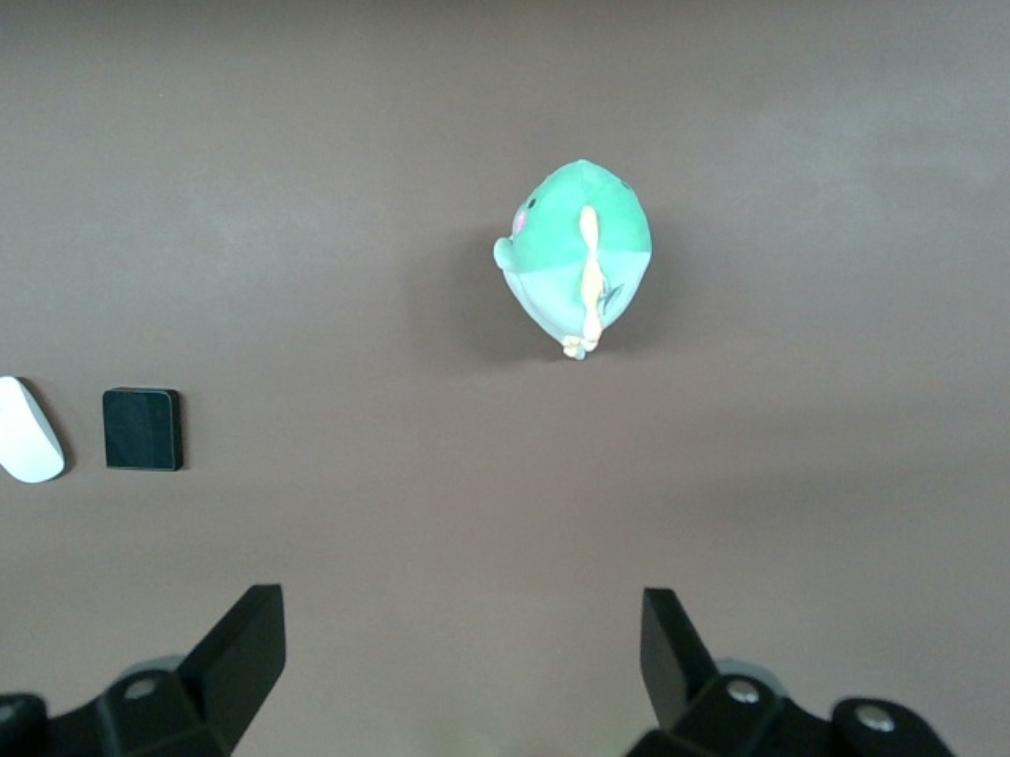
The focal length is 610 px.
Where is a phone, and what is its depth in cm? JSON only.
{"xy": [142, 429], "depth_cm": 61.9}
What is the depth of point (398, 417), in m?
0.63
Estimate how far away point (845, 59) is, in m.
0.57
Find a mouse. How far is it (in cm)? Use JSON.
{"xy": [29, 431], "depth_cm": 62.8}
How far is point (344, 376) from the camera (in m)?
0.62
